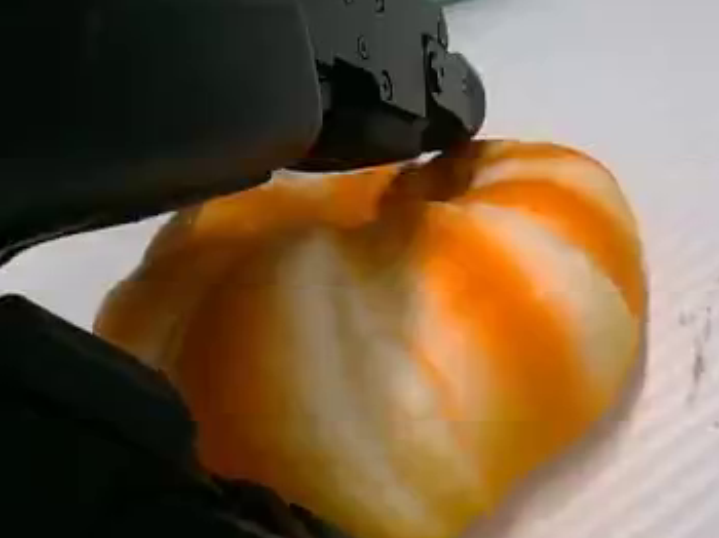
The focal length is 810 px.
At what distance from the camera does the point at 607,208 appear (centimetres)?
Along the camera's viewing axis, the point at 607,208 is 14.6 cm out.
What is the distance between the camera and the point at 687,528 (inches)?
The point at 687,528 lies at roughly 5.2 in from the camera.
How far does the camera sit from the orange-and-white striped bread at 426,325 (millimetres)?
The distance from the camera to the orange-and-white striped bread at 426,325 is 129 mm.
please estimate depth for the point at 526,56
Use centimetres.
The estimated depth of the point at 526,56 from the camera is 22.8 cm.
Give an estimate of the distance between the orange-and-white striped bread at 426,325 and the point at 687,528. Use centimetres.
The orange-and-white striped bread at 426,325 and the point at 687,528 are 5.5 cm apart.
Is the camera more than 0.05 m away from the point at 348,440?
yes
